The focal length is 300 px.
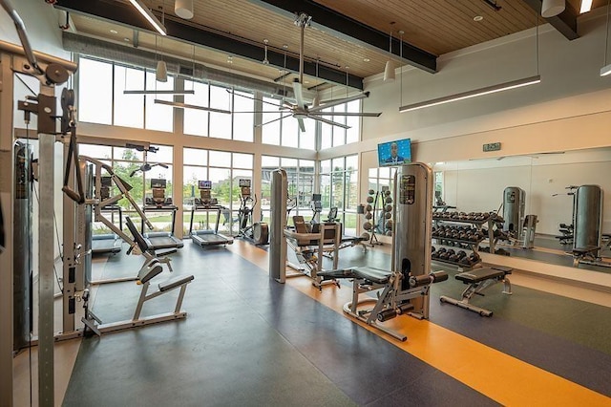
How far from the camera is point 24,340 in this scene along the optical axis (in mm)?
2883

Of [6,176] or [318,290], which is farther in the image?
[318,290]

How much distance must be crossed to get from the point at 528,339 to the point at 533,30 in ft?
20.1

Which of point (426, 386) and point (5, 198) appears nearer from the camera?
point (5, 198)

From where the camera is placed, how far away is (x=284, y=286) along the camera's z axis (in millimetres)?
4961

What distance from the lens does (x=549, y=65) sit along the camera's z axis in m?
5.84

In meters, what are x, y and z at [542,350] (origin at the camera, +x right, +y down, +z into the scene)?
(2.39, 1.47, 3.05)

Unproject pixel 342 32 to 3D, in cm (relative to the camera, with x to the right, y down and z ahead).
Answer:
(71, -331, 587)

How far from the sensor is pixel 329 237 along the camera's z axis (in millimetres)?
5461

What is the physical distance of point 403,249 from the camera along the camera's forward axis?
4082 mm

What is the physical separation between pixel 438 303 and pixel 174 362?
11.5ft

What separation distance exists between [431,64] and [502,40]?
5.11 ft

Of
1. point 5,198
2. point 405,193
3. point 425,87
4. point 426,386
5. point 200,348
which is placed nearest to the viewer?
point 5,198

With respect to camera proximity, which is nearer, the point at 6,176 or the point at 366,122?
the point at 6,176

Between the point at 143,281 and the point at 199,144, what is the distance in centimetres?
742

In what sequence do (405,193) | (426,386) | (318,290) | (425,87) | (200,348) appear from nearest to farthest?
1. (426,386)
2. (200,348)
3. (405,193)
4. (318,290)
5. (425,87)

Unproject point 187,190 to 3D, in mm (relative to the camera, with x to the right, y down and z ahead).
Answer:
(-3877, -424, 9977)

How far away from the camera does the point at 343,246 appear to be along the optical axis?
25.0ft

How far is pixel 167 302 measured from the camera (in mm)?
4152

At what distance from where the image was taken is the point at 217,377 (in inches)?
98.1

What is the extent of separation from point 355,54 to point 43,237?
8053 millimetres

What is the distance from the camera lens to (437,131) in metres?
7.76

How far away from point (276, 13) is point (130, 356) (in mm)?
5871
